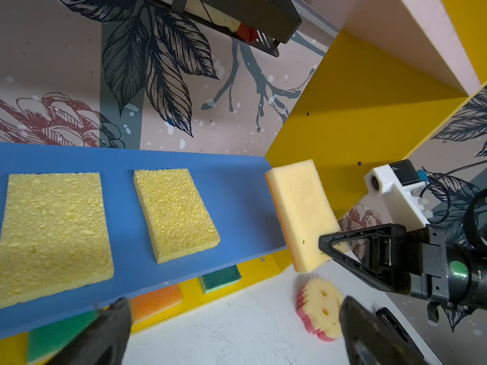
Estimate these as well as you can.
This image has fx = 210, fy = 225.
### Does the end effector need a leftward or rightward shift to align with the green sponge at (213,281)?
For the green sponge at (213,281), it's left.

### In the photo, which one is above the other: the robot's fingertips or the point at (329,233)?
In the photo, the point at (329,233) is above the robot's fingertips.

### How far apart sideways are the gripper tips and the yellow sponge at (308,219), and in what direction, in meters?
Should be 0.091 m right.

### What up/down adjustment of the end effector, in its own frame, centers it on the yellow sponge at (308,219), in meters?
The TCP, moving up or down in the gripper's frame to center on the yellow sponge at (308,219), needs to go 0.061 m down.

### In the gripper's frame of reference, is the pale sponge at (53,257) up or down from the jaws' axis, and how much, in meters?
For the arm to point straight at the pale sponge at (53,257), its up/down shift in the end effector's frame is 0.044 m down.

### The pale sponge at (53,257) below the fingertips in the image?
No.

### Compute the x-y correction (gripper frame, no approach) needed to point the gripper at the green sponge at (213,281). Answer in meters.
In the gripper's frame, pointing the fingers straight at the green sponge at (213,281) calls for a shift of 0.032 m left and 0.211 m down.

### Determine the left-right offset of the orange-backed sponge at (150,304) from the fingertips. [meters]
0.115 m left or so.

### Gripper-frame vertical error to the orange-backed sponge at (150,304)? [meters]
In gripper coordinates, the vertical correction needed to align with the orange-backed sponge at (150,304) is 0.187 m down.

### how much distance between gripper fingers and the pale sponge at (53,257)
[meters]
approx 0.173 m

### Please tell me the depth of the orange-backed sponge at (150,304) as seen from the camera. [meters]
The camera is 0.299 m from the orange-backed sponge at (150,304).

